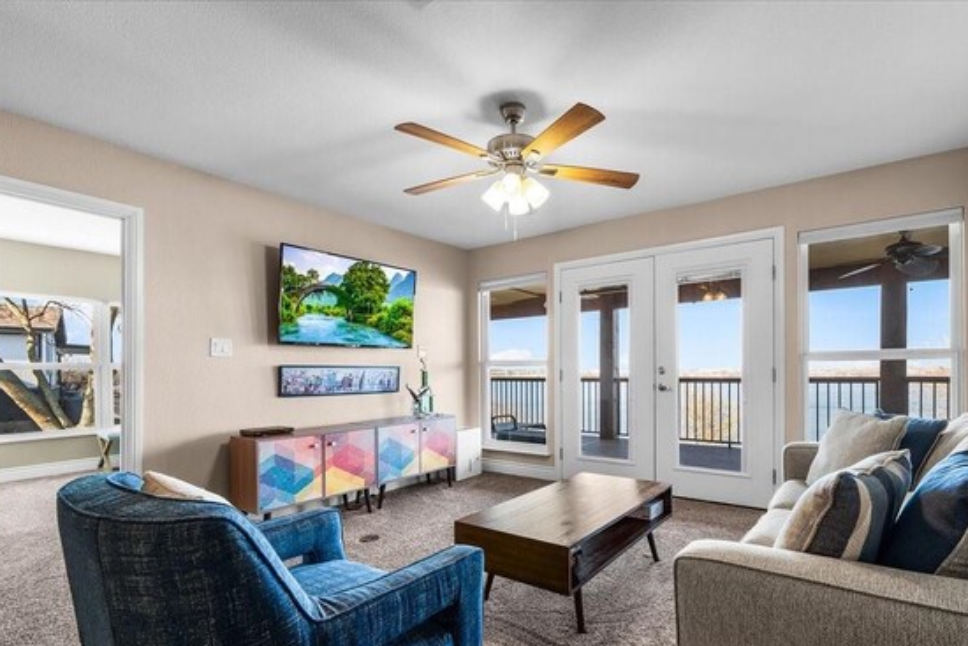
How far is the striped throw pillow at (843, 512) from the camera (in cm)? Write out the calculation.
Edges: (774, 546), (907, 451)
Actual span ≈ 34.3 cm
Apparent span = √((907 − 774)² + (546 − 451)²) = 163 px
Focal length ≈ 480 px
Distance = focal length × actual span / apparent span = 480 × 34.3 / 163 = 101.0 cm
